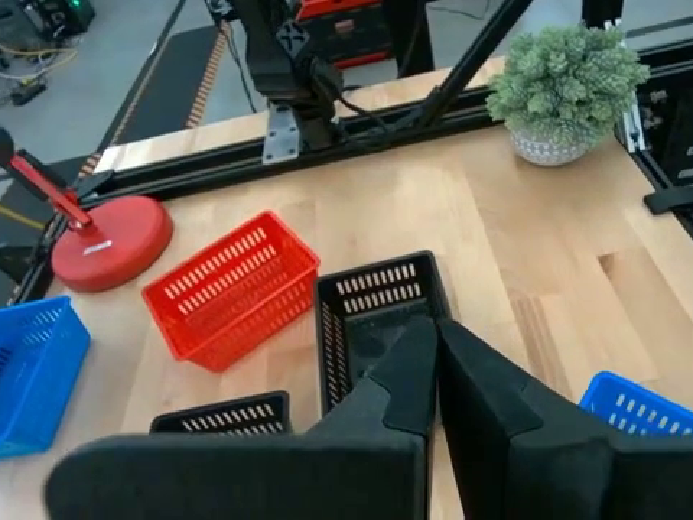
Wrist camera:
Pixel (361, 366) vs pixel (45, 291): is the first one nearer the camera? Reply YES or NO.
YES
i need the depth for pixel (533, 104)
44.4 cm
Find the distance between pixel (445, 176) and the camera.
55.7 cm
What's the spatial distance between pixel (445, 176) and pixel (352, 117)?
18.5 cm
